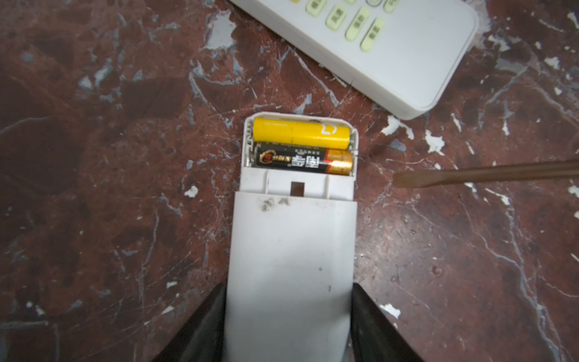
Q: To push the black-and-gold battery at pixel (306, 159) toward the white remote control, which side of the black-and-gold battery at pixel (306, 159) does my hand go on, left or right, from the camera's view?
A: left
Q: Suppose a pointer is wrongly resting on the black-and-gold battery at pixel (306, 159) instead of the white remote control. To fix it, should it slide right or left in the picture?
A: right
